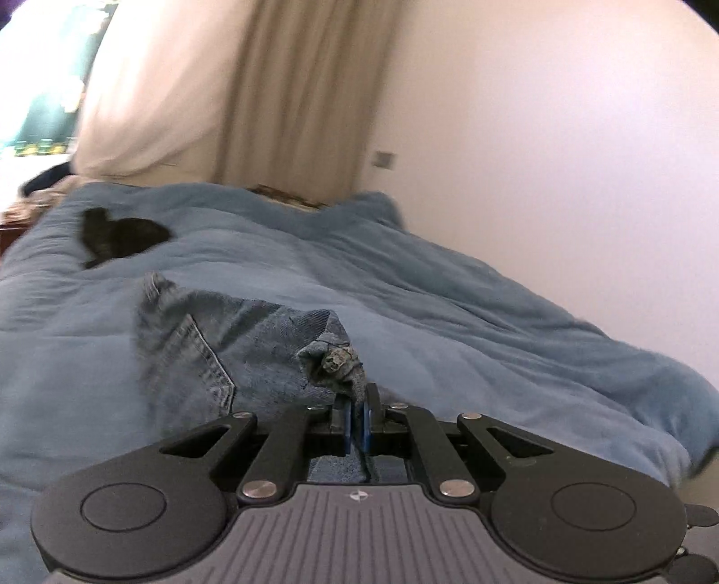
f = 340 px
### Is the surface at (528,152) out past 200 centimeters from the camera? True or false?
False

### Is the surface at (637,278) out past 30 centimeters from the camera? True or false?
True

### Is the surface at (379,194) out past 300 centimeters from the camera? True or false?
False

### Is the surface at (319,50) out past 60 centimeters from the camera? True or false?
True

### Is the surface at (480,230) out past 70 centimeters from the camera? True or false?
True

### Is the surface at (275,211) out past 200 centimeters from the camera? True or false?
False

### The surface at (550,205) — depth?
Approx. 87.8 centimeters

